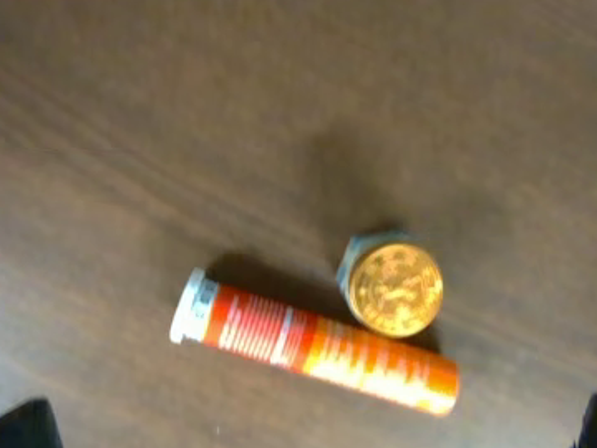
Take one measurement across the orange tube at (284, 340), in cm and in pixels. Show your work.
Real size ≈ 13.8 cm
Opposite edges: (179, 303), (455, 402)
Size in the image = √((455 − 179)² + (402 − 303)²) = 293 px
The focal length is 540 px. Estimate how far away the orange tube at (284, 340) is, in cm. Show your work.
Depth = focal length × real size ÷ size in the image = 540 × 13.8 ÷ 293 = 25.4 cm
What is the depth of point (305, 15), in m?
0.264
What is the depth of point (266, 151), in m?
0.268
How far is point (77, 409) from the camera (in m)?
0.273
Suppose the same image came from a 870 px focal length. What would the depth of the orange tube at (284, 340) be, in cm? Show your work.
Depth = focal length × real size ÷ size in the image = 870 × 13.8 ÷ 293 = 41.0 cm
